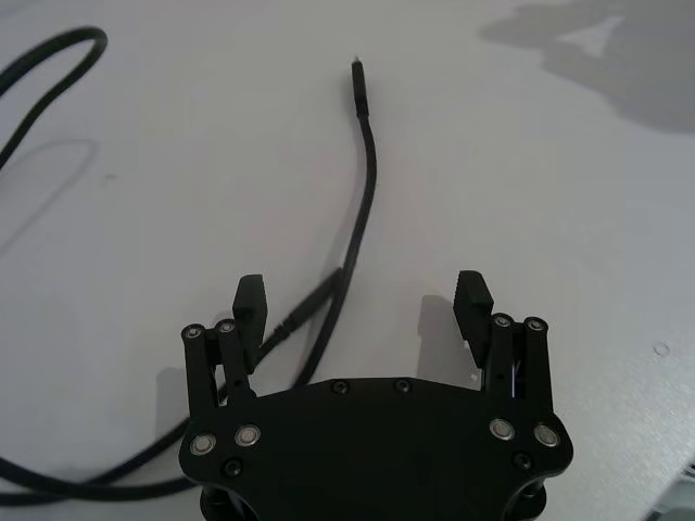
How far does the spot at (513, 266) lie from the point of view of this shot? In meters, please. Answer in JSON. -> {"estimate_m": 0.18}
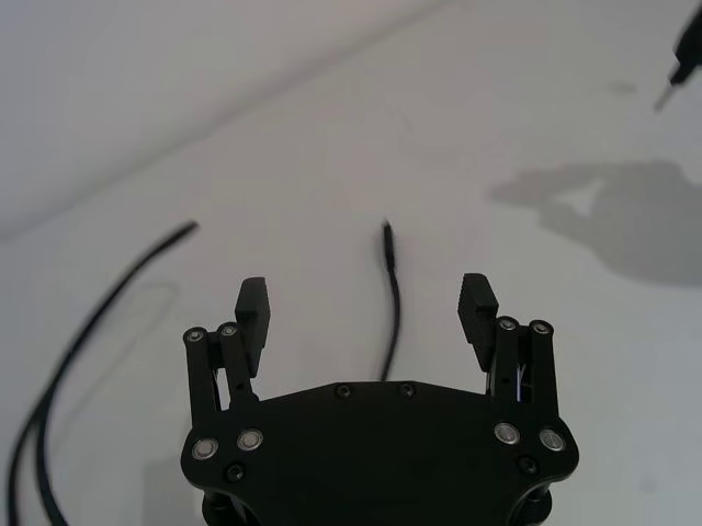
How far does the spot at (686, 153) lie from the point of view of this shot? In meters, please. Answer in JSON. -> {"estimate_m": 0.30}
